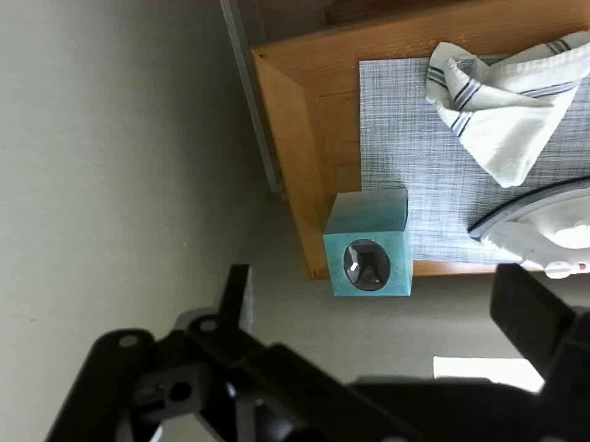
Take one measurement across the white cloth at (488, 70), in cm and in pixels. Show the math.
Real size ≈ 17.3 cm
Endpoints: (443, 42), (563, 116)
Apparent size = √((563 − 443)² + (116 − 42)²) = 141 px
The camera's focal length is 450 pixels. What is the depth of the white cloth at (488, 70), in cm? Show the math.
Distance = focal length × real size ÷ apparent size = 450 × 17.3 ÷ 141 = 55.2 cm
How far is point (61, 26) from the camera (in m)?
0.629
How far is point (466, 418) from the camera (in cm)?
8.6
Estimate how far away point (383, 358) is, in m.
0.786
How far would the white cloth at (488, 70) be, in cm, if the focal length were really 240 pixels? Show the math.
Distance = focal length × real size ÷ apparent size = 240 × 17.3 ÷ 141 = 29.4 cm
